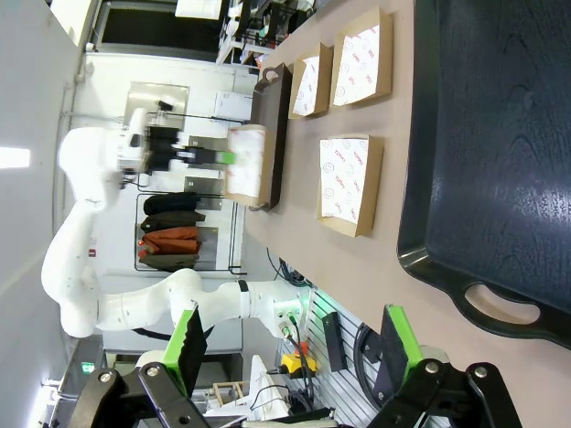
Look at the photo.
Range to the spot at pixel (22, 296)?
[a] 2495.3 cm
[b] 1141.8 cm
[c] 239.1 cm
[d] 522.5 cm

c

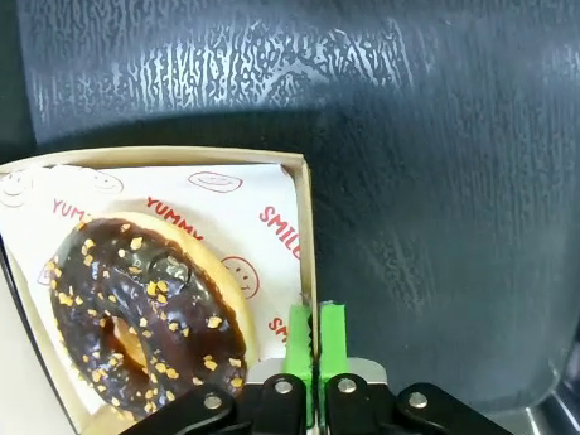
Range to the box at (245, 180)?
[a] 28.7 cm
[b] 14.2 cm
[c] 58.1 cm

b

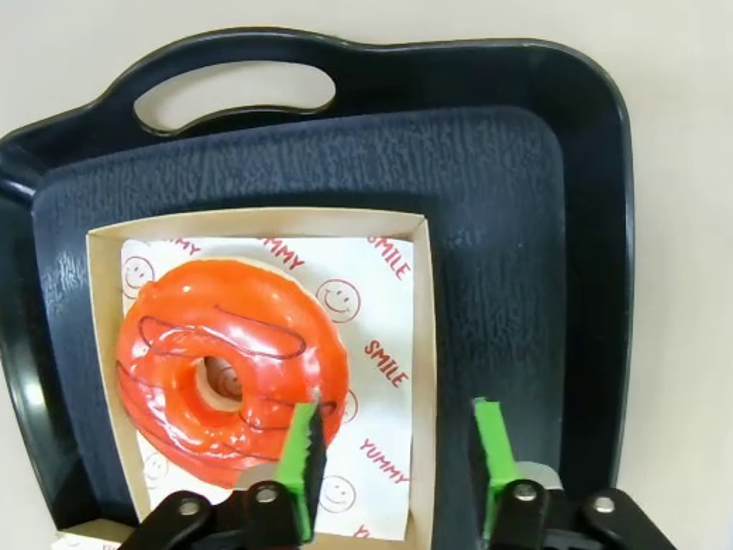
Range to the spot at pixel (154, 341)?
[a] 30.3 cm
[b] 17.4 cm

b

